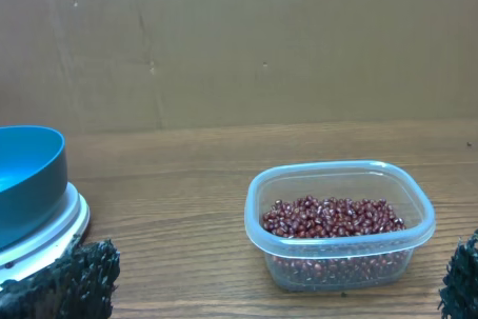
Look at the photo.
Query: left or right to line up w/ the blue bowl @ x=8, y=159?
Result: Pretty sure it's left.
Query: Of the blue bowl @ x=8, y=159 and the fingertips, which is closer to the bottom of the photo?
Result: The fingertips are closer to the bottom edge than the blue bowl @ x=8, y=159.
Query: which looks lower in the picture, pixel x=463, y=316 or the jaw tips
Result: In the picture, pixel x=463, y=316 appears lower than the jaw tips.
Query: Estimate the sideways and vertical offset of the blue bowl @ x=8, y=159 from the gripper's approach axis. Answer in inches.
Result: You'd move 12.4 inches to the left and 4.4 inches down.
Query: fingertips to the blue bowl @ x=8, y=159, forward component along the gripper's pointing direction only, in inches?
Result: 10.4 inches more.
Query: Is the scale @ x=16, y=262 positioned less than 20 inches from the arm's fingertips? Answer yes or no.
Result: Yes
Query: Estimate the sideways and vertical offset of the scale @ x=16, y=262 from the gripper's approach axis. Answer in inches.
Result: Aligning the claw with the scale @ x=16, y=262 in the gripper's own frame takes 9.6 inches to the left and 6.3 inches down.
